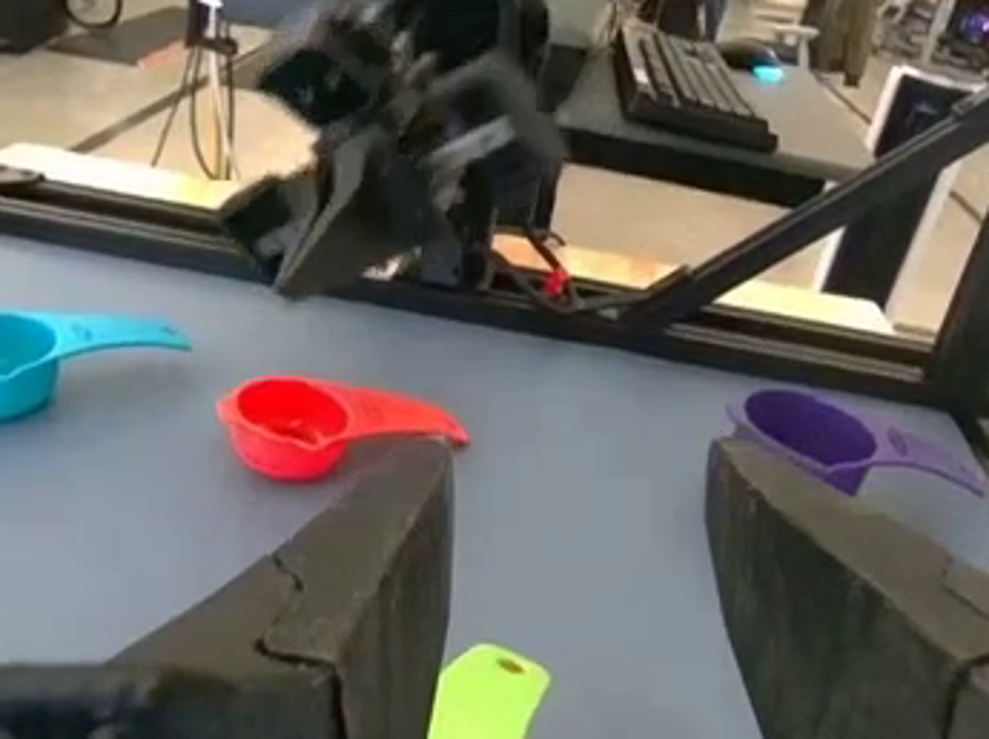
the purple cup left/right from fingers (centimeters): 17.2 right
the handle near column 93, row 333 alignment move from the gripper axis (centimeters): 22.5 left, then 12.0 down
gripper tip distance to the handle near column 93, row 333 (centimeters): 43.9
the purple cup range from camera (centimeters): 51.4
